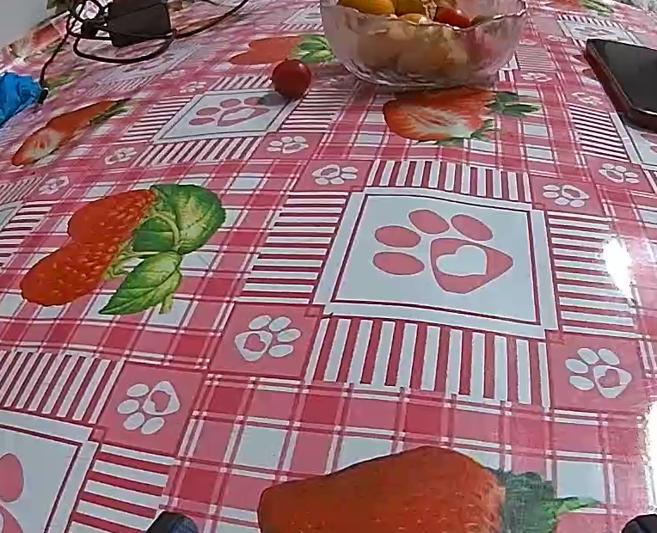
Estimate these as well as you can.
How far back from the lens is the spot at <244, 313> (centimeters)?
Its depth is about 16.3 centimeters.
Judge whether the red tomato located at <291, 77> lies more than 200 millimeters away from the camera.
Yes
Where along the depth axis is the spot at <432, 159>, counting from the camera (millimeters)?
225 millimeters from the camera.
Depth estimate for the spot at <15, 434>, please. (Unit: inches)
Somewhere near 5.4 inches.
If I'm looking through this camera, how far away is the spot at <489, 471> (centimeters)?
It's 11.2 centimeters away.
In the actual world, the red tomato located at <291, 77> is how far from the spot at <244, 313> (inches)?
roughly 6.9 inches
